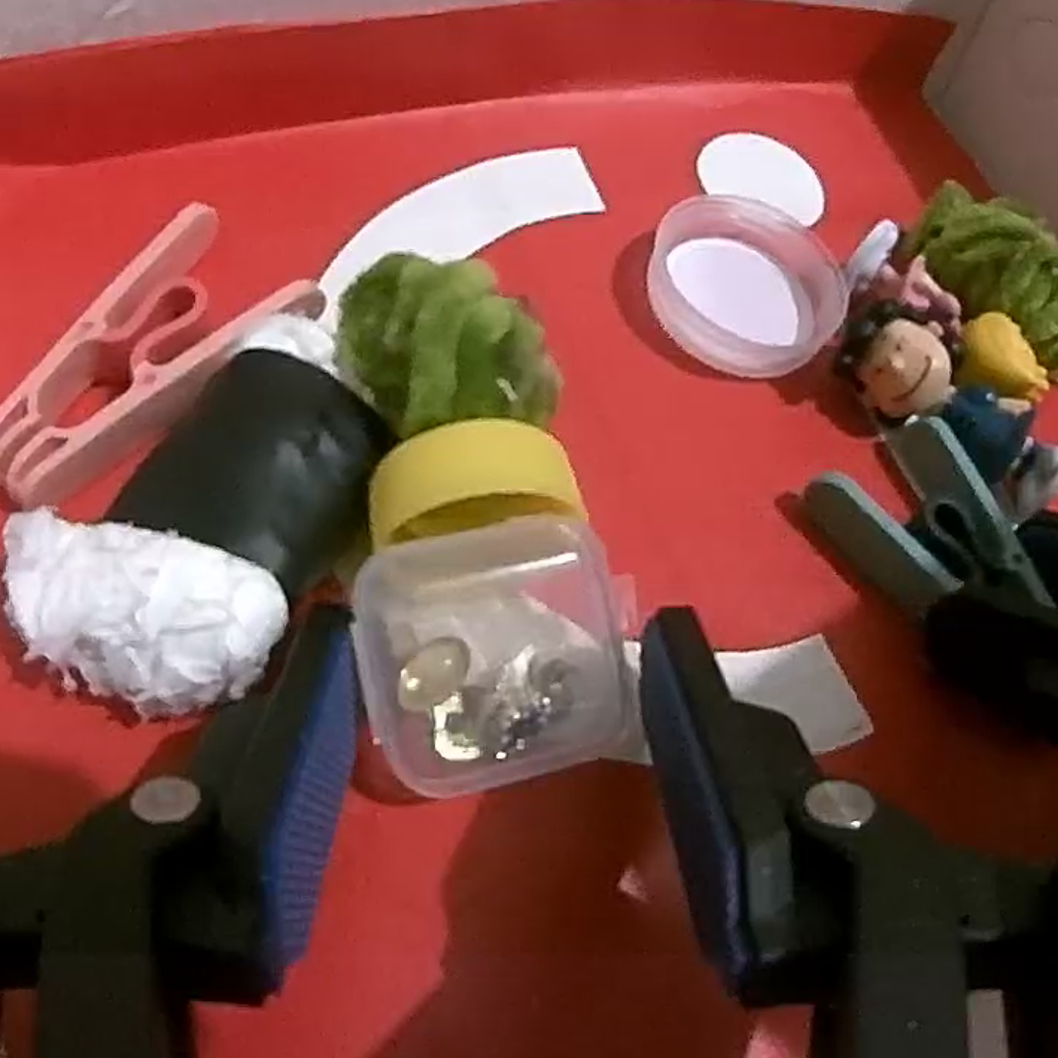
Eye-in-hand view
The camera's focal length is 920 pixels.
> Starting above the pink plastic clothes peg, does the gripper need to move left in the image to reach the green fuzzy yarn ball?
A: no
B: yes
A
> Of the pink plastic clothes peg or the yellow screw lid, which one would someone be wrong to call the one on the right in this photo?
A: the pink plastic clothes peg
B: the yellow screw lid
A
